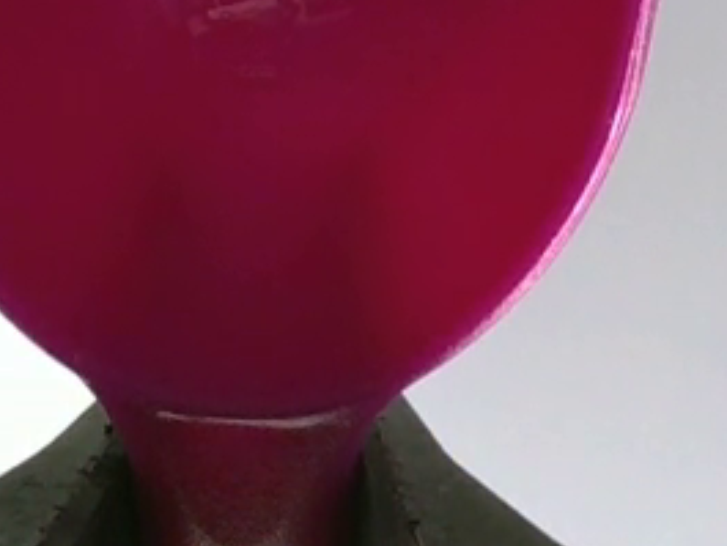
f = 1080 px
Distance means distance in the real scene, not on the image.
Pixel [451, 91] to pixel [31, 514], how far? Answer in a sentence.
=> It's about 0.048 meters.
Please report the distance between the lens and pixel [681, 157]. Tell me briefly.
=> 0.675 meters or so.
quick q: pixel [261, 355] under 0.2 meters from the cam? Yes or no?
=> Yes.
